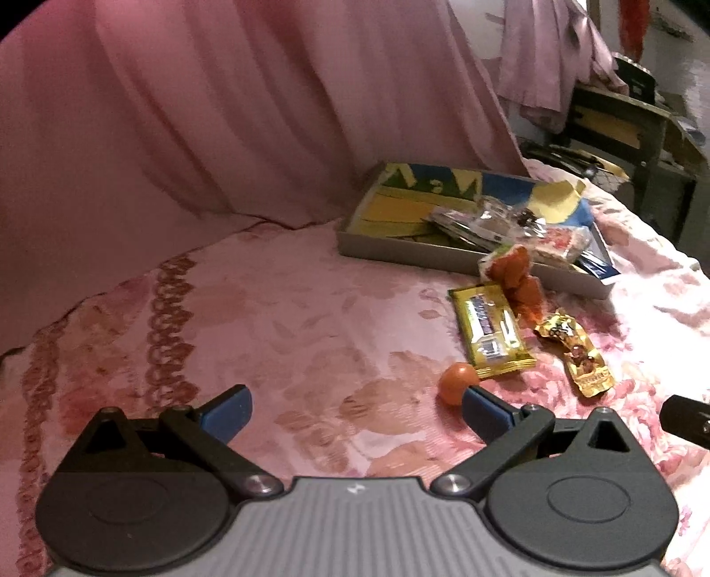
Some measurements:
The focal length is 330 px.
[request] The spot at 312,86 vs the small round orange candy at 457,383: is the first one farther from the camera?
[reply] yes
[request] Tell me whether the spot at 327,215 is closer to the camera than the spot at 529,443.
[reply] no
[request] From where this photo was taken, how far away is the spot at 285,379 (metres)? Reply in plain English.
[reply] The depth at the spot at 285,379 is 0.257 meters.
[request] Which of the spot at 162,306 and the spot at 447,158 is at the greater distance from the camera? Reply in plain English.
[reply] Of the pair the spot at 162,306 and the spot at 447,158, the one farther out is the spot at 447,158.
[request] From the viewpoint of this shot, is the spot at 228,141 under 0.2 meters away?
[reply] no
